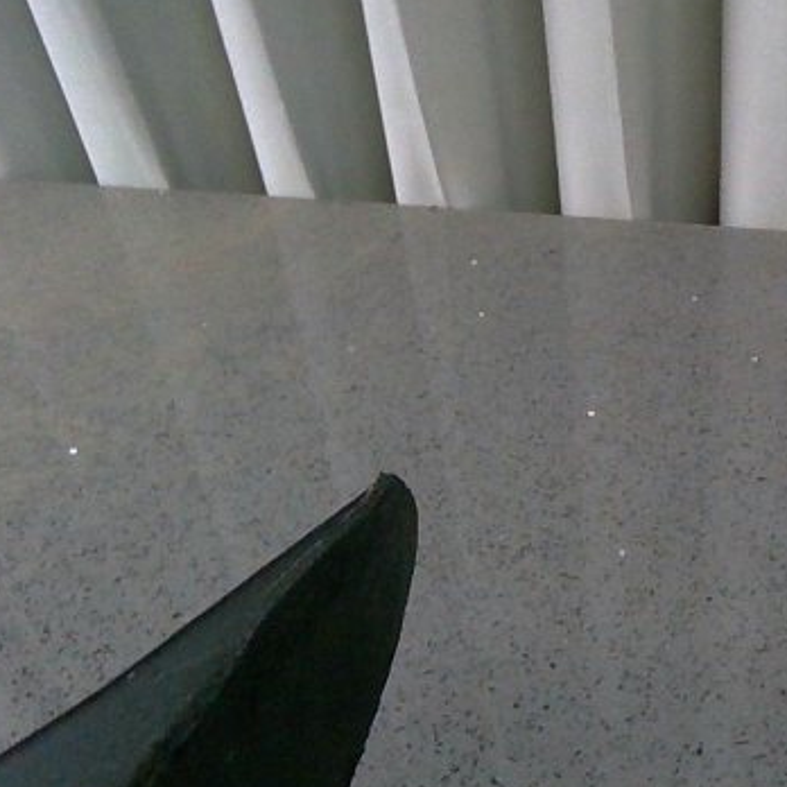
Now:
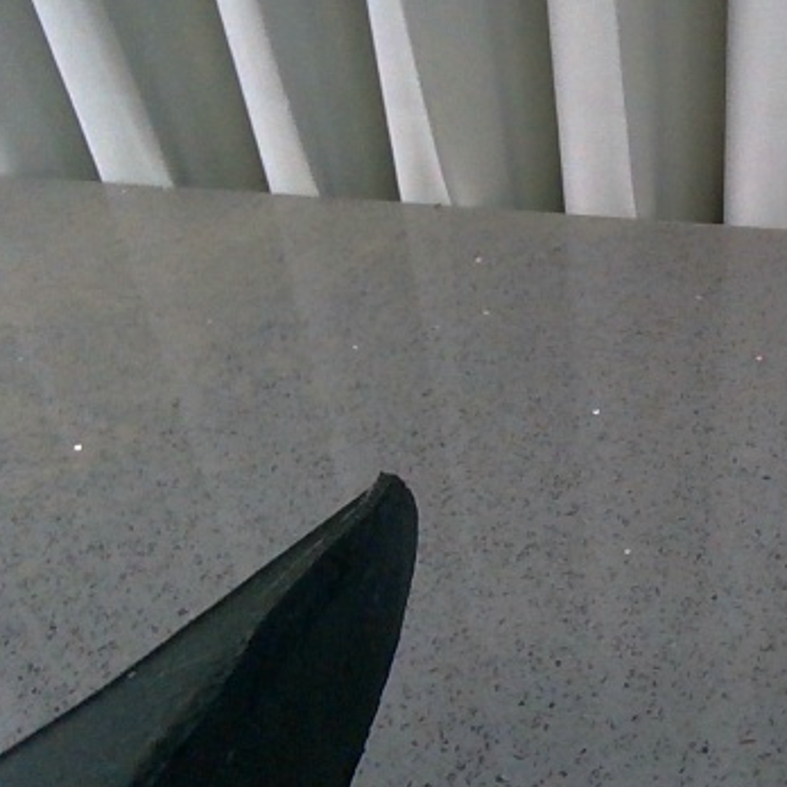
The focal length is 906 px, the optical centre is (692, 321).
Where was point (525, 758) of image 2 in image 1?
[520, 760]
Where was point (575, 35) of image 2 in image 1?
[570, 36]
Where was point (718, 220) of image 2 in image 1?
[713, 221]
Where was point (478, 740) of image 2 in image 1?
[472, 742]
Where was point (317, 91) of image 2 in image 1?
[313, 93]
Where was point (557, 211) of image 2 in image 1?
[553, 213]
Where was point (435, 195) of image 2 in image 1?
[431, 197]
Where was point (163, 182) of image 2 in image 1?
[160, 185]
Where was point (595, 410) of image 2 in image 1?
[591, 412]
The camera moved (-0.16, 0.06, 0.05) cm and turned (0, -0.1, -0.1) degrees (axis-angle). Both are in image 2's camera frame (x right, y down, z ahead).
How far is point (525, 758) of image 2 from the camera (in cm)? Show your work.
Same point in image 1: (520, 760)
Lens distortion: small
With the camera's turn undone = (520, 760) rotated by (0, 0.1, 0.1) degrees = (521, 760)
Parallax in x = 521 - 525 = -4 px, too small to triangulate
Depth by eye ≈ 32.9 cm
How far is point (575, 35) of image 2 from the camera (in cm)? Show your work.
Same point in image 1: (570, 36)
Lens distortion: small
With the camera's turn undone = (570, 36) rotated by (0, 0.1, 0.1) degrees = (572, 36)
Parallax in x = 572 - 575 = -3 px, too small to triangulate
Depth by eye ≈ 63.5 cm
